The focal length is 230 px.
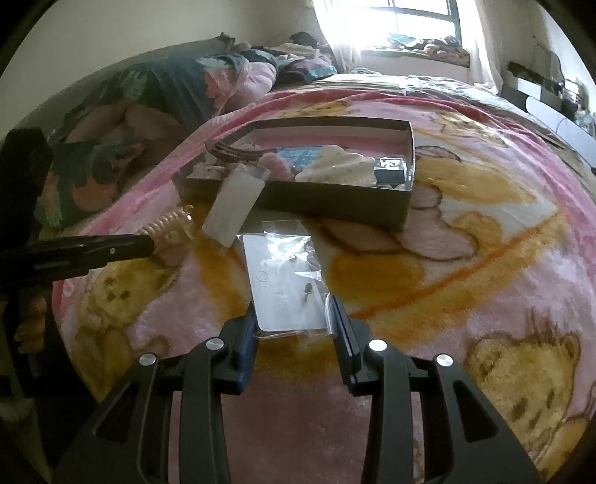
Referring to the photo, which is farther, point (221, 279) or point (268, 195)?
point (268, 195)

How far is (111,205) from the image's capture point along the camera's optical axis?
0.432 meters

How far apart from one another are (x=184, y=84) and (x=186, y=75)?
0.034 meters

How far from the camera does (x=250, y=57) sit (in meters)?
0.825

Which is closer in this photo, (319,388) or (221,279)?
(319,388)

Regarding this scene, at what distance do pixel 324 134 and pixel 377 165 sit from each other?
0.619 feet

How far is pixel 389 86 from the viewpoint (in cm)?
75.9

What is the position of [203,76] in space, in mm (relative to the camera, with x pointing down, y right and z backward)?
(-468, -255, -469)

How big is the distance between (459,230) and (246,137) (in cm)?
38.9

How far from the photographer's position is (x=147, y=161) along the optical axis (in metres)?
0.549

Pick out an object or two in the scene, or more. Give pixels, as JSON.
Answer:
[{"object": "clear plastic bag", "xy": [285, 283]}]

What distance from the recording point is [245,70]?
56.1 cm

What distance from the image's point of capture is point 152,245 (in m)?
0.161

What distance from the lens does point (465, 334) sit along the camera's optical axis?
10.8 cm

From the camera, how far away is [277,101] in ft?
1.951

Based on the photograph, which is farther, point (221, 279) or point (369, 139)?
point (369, 139)

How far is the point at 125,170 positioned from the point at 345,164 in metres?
0.608

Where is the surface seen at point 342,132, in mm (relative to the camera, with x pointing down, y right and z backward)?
(-191, 80, -349)
